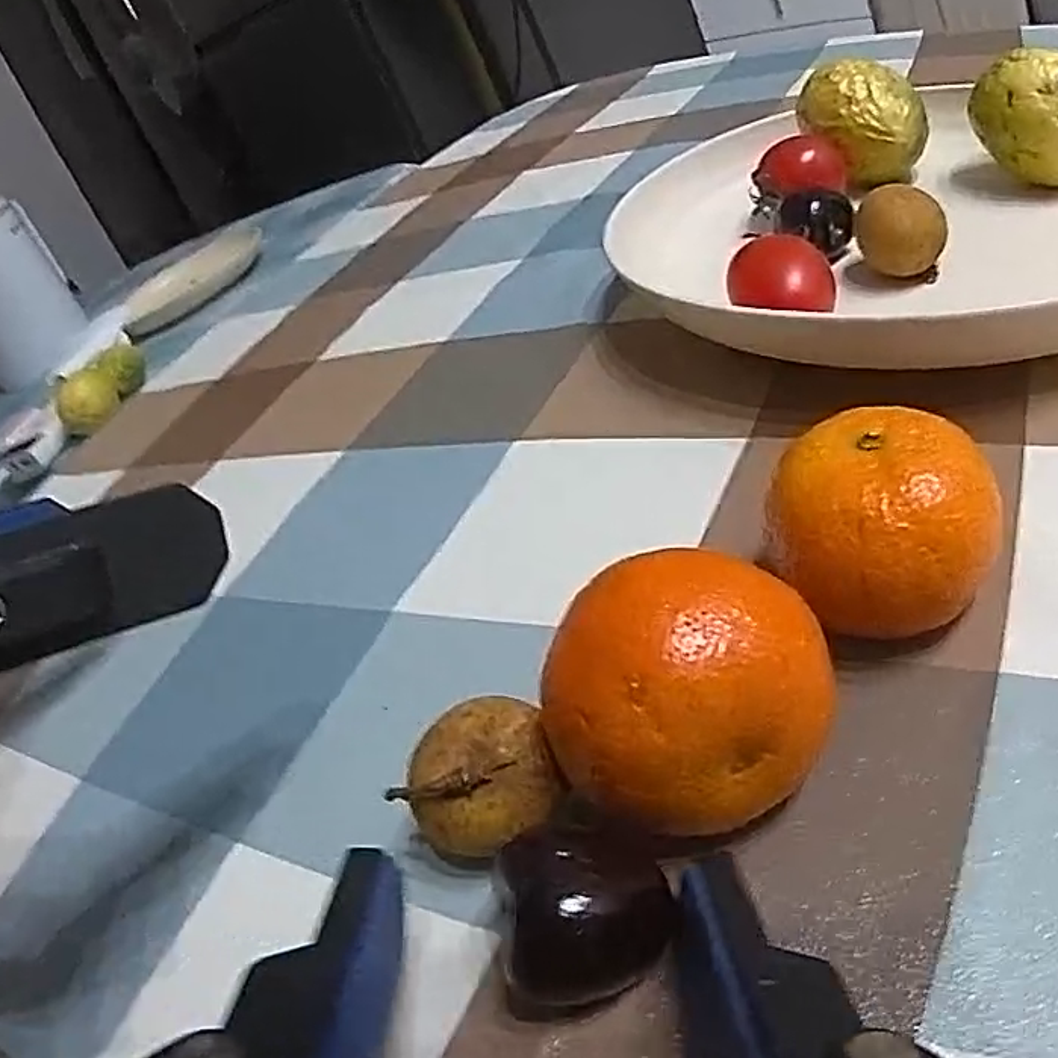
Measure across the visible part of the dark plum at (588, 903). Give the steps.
Actual size ~ 2.6 cm
Endpoints: (584, 825), (595, 1009)
Size in pixels = sqrt((595 - 584)**2 + (1009 - 825)**2) = 184 px
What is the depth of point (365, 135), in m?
1.970
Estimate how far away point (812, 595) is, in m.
0.147
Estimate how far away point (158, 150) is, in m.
2.297
